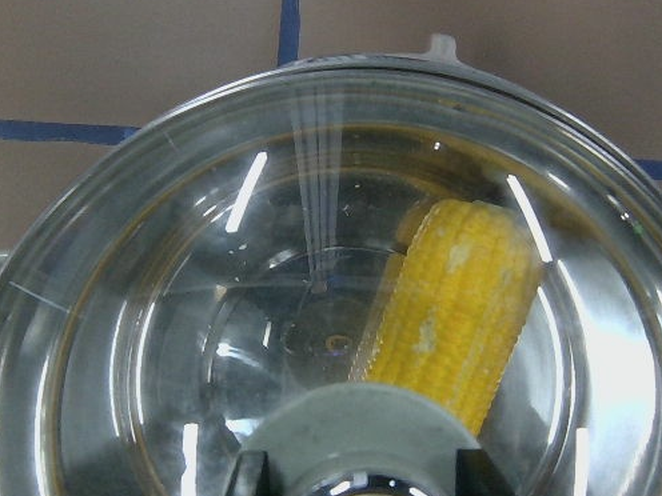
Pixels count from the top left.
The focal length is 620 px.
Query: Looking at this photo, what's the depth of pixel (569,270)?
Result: 22.6 cm, roughly.
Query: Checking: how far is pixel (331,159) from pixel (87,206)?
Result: Estimated: 8.6 cm.
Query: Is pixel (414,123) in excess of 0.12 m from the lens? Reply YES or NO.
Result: YES.
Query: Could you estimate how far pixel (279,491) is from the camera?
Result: About 14.0 cm.
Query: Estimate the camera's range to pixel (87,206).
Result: 18.8 cm from the camera.
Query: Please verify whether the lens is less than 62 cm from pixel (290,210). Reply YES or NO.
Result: YES.
